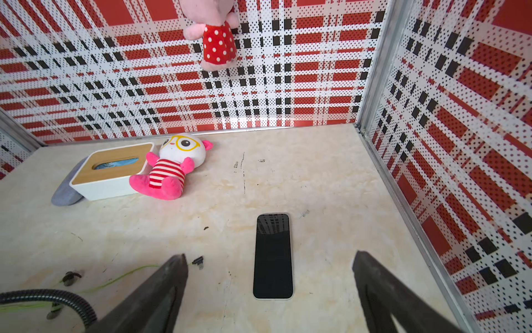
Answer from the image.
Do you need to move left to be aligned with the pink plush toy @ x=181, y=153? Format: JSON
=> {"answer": true}
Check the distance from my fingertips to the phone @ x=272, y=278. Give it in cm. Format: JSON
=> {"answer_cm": 27.8}
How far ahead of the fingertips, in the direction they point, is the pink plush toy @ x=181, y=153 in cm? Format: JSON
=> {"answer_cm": 37.3}
